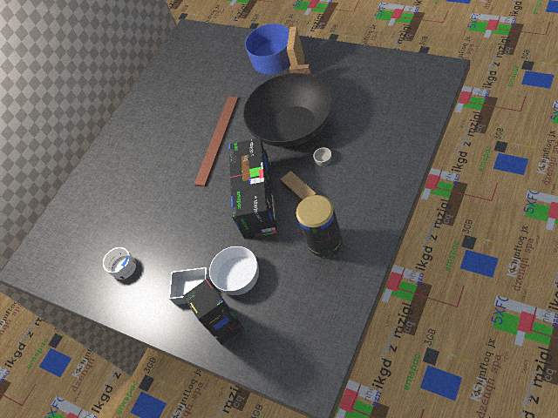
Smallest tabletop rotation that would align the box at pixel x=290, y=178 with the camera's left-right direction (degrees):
51 degrees
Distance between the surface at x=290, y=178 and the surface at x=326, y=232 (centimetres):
20.5 centimetres
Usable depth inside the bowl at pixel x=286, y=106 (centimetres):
5.8 centimetres
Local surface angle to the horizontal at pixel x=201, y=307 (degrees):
0 degrees
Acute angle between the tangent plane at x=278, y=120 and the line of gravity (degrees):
90 degrees
